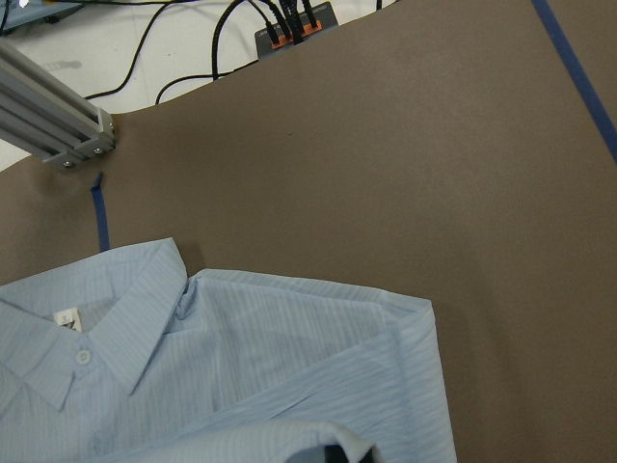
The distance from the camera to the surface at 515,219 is 30.8 centimeters.
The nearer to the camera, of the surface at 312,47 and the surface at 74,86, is the surface at 312,47.
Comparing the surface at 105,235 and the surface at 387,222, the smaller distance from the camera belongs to the surface at 387,222.
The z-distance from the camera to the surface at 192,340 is 34.2 centimeters.
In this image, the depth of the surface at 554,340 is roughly 28.3 centimeters.
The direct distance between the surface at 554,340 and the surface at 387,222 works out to 13.3 centimeters.
